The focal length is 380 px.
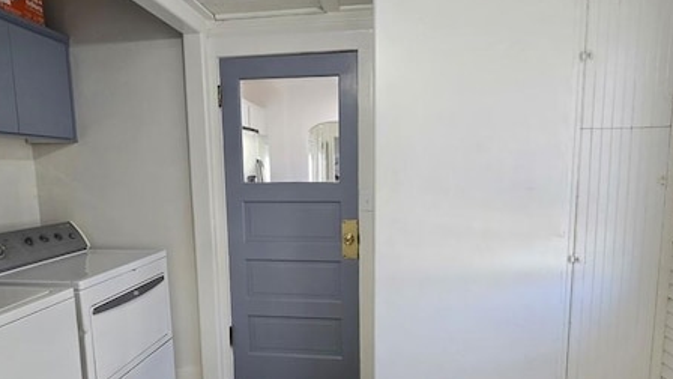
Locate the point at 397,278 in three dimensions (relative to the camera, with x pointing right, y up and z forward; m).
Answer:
(0.30, -0.44, 1.81)

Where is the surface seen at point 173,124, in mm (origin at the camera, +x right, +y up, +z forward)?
(-959, 378, 2296)

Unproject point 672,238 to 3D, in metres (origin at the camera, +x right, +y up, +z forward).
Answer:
(1.50, -0.22, 1.66)

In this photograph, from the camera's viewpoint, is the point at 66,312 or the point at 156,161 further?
the point at 156,161

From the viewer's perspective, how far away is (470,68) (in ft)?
5.70

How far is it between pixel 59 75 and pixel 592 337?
10.1ft

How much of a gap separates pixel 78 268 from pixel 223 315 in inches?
32.7

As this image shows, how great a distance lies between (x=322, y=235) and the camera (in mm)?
2270

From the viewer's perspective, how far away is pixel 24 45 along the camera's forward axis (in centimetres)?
196

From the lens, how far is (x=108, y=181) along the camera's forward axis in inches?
92.4

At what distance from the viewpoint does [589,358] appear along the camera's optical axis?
5.69ft

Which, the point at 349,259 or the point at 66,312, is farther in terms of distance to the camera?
the point at 349,259

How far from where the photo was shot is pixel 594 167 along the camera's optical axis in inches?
67.1

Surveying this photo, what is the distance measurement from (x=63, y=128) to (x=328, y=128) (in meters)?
1.49

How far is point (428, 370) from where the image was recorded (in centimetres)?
181

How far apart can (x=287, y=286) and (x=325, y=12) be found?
1599 millimetres

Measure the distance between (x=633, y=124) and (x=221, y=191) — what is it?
2127 millimetres

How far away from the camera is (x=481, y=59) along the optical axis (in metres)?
1.73

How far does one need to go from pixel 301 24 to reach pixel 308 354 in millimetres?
1958

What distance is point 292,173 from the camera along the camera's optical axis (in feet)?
7.55

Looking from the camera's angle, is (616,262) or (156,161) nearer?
(616,262)
